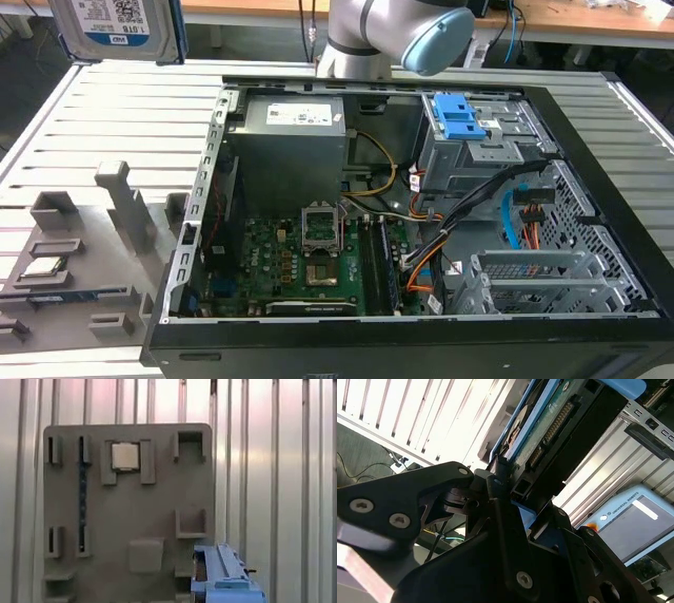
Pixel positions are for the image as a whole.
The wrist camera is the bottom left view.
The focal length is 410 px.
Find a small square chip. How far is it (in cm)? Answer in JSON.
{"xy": [122, 455], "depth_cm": 49.3}
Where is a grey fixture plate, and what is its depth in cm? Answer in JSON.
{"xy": [125, 508], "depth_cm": 49.8}
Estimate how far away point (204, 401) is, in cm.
52.2
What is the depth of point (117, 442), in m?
0.495
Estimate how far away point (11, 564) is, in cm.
49.7
